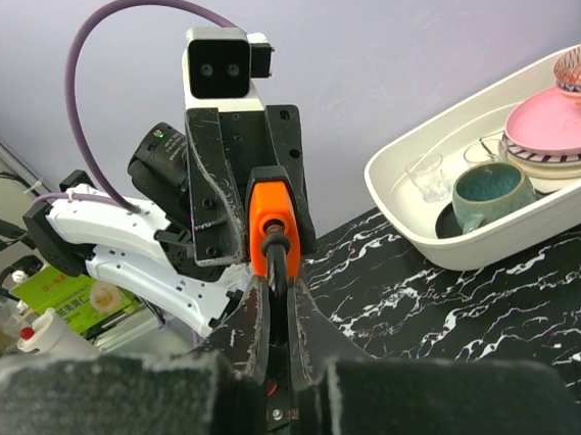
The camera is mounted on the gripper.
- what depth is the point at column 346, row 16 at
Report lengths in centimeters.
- Roughly 66 centimeters.
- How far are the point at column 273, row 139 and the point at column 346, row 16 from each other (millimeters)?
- Roughly 512 millimeters.
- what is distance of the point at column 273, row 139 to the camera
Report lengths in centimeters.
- Roughly 25 centimeters.
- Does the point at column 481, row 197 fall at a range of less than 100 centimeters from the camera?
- Yes.
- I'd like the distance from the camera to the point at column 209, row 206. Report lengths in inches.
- Roughly 10 inches.
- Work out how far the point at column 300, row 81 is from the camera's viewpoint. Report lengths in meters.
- Roughly 0.70 meters.
